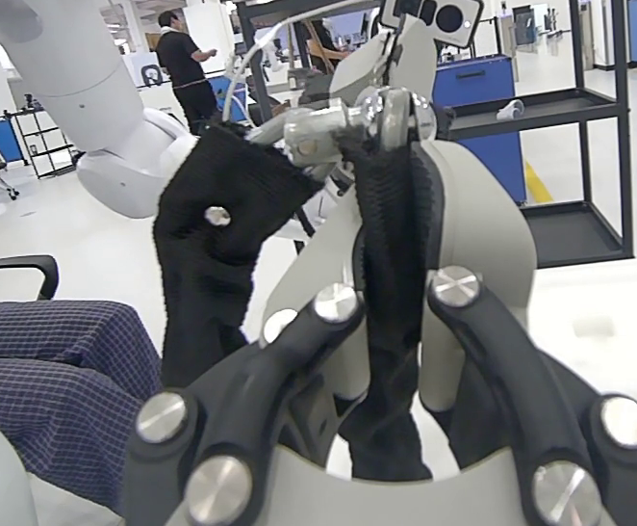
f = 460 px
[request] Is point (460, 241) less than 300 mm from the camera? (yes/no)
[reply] yes
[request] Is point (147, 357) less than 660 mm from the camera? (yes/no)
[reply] no
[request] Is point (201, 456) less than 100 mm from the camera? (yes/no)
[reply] yes
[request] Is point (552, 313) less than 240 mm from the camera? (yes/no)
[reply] no
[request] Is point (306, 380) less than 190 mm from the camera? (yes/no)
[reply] yes
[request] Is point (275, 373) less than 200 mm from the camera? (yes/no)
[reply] yes
